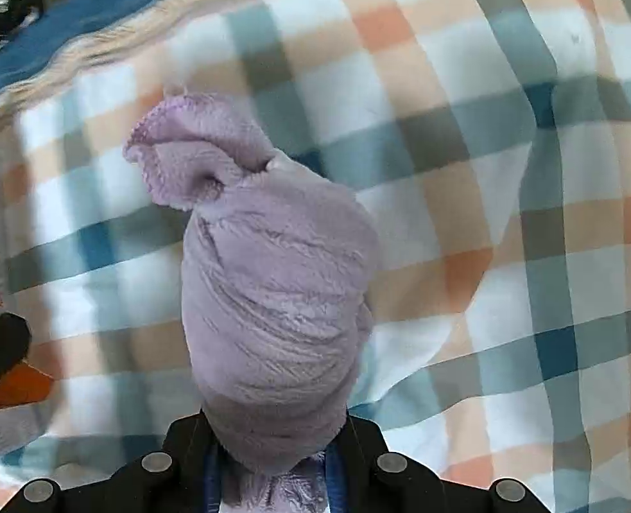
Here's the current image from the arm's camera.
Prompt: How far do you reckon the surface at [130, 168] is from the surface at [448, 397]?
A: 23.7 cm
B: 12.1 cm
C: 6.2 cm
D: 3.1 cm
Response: A

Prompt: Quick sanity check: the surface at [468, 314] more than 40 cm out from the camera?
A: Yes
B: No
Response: B

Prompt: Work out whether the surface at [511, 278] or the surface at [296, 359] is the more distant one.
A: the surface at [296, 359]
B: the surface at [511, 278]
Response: B

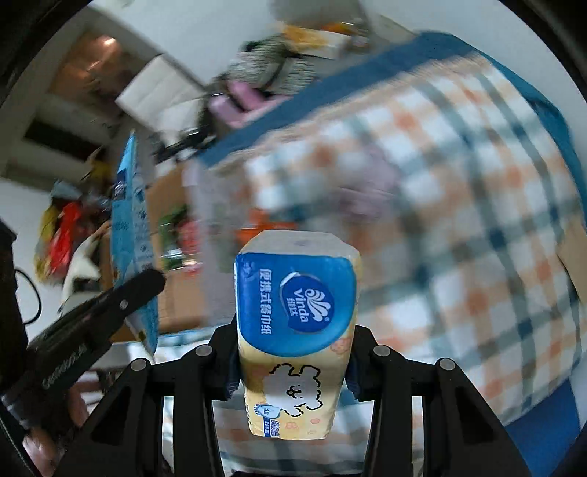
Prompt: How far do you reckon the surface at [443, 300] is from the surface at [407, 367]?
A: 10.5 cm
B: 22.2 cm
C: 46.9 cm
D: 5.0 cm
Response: B

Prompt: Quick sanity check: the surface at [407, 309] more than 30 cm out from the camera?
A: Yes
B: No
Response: B

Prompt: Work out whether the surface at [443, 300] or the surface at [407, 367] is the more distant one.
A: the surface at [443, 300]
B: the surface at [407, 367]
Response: A

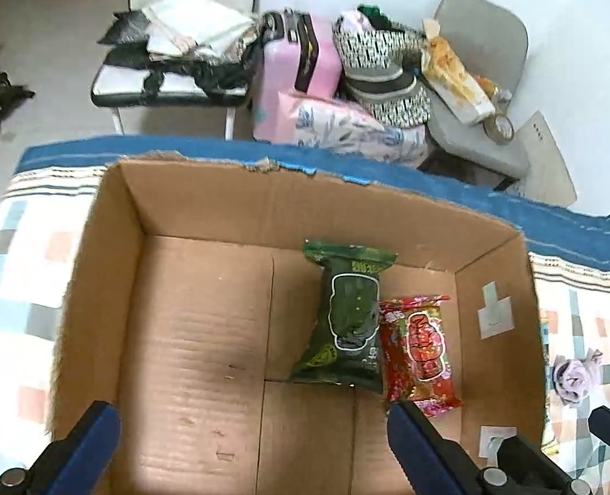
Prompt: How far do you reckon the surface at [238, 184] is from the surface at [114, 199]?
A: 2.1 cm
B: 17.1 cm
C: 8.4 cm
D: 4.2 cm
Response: C

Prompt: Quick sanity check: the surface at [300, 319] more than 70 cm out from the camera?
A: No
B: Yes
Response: A

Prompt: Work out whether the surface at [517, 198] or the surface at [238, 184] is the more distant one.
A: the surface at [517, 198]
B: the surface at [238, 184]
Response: A

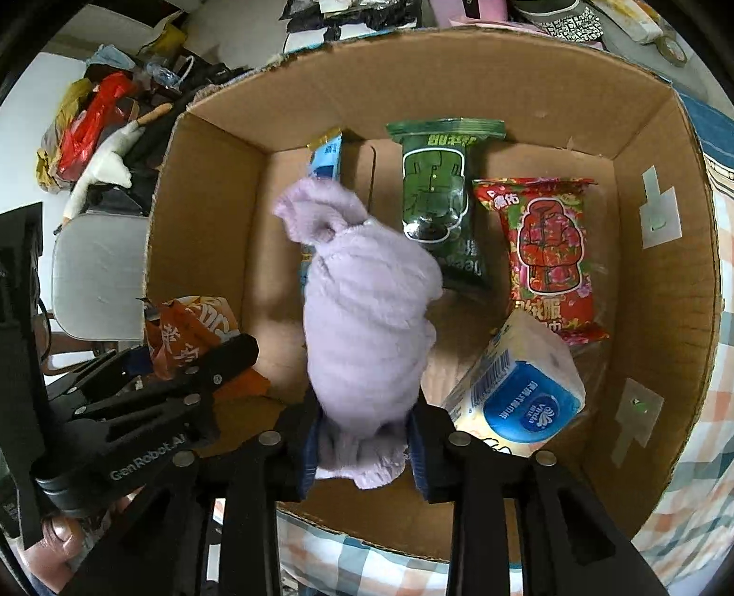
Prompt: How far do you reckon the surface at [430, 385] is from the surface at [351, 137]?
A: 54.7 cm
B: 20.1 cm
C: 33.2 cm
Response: B

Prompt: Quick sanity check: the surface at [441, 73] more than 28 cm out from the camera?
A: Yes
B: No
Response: B

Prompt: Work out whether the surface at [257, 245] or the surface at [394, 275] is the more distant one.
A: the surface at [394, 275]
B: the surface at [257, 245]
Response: B

